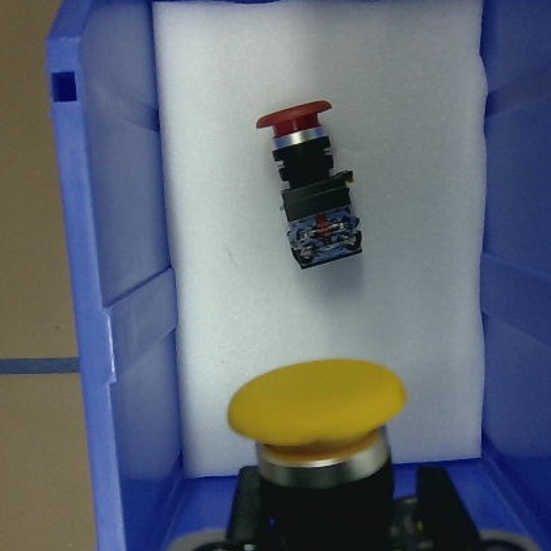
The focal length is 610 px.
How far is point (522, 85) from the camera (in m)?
0.274
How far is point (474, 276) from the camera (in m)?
0.338
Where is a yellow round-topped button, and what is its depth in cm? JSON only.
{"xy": [328, 402], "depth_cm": 14.5}
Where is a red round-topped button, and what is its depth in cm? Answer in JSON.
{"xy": [298, 117], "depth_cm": 29.2}
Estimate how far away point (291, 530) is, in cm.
13.8
